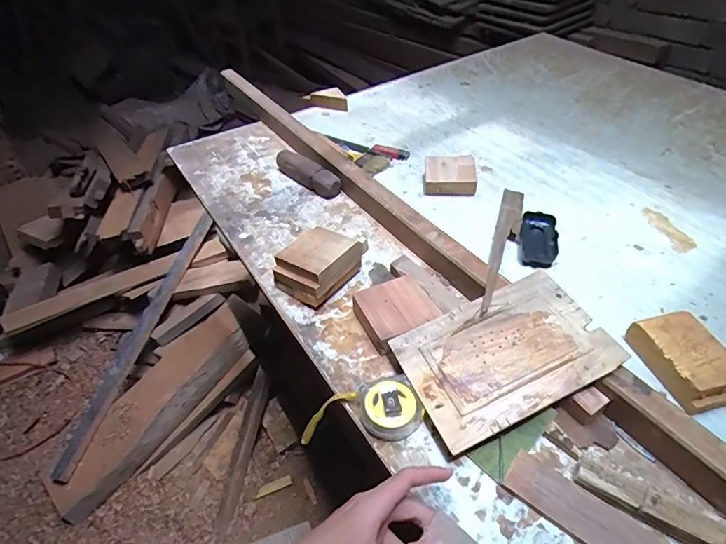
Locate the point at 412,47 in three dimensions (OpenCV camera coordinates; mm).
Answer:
(196, -891, 1743)

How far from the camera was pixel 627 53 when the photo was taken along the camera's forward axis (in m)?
1.88

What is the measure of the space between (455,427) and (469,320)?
0.434 ft

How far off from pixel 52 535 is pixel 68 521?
5.1 centimetres

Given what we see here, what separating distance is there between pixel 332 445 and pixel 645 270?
0.87 m

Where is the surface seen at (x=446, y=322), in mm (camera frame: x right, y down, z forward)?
(101, 61, 531)

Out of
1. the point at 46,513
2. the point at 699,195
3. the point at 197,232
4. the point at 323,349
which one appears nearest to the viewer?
the point at 323,349

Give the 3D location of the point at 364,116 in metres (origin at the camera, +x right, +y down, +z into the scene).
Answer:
(0.002, -0.368, 1.039)

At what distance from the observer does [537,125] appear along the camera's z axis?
97.4cm

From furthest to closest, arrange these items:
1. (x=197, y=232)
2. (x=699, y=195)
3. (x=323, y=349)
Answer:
(x=197, y=232) > (x=699, y=195) > (x=323, y=349)

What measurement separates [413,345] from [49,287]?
5.648ft

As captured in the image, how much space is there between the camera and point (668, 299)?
611 mm

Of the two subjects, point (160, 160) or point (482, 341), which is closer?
point (482, 341)

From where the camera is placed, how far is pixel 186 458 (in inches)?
48.14

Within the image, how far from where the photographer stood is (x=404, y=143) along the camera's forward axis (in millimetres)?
953

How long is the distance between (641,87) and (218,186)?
104.1 cm

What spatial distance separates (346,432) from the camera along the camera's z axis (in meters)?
1.19

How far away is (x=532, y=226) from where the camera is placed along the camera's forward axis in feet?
2.30

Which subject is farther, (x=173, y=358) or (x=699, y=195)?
(x=173, y=358)

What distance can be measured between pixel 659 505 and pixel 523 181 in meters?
0.58

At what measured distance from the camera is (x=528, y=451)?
18.12 inches

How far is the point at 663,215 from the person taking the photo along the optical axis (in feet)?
2.44

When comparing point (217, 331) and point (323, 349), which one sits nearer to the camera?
point (323, 349)
